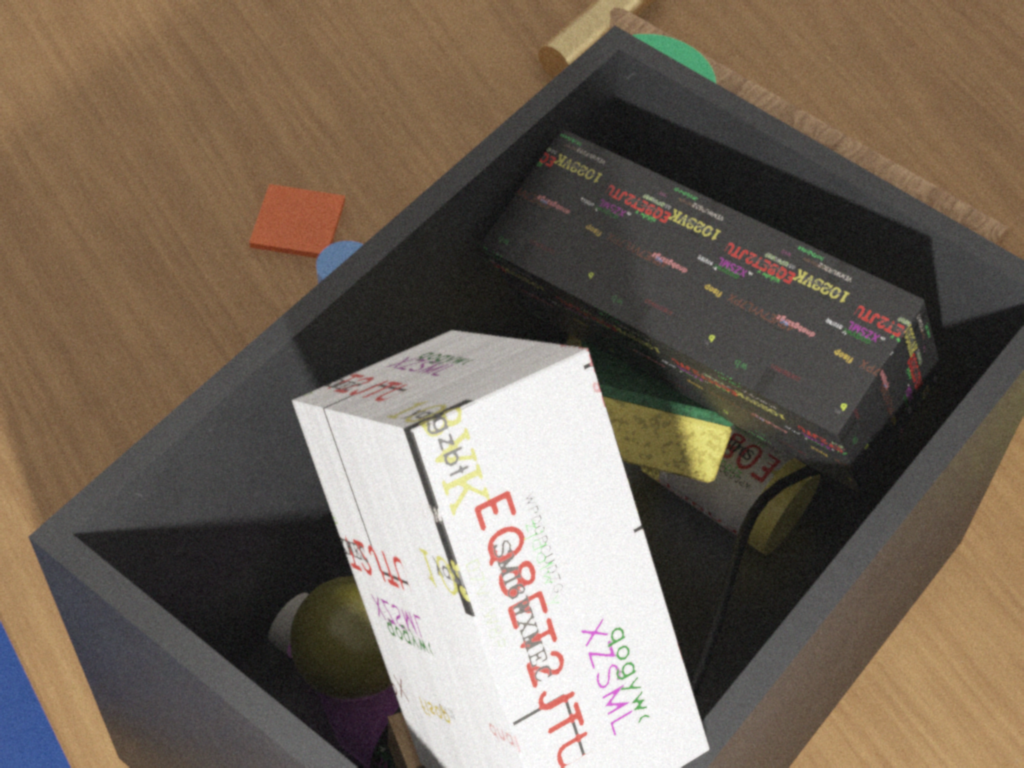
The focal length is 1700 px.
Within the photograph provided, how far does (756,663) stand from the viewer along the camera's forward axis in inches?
25.22

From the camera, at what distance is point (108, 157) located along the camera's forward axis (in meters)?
1.072

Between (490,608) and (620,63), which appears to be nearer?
(490,608)

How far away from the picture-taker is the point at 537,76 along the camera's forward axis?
112.4 centimetres

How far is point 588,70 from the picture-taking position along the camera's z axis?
0.819 m

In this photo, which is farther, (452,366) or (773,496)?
(773,496)

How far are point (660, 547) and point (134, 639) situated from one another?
0.345 m

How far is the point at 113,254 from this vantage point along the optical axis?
1027 millimetres

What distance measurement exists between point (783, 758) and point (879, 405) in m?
0.186

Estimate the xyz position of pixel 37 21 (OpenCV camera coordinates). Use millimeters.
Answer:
(-319, -244, 1140)

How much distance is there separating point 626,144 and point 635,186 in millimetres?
93

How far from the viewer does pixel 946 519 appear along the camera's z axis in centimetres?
80.4

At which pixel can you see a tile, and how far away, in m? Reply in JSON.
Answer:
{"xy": [297, 221], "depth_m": 1.040}

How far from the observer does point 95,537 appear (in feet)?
2.234

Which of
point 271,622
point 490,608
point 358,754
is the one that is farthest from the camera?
point 271,622

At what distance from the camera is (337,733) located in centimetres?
81.0

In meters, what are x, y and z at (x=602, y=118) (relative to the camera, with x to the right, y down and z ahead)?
(0.046, -0.134, 0.858)

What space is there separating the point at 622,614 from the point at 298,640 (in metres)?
0.218
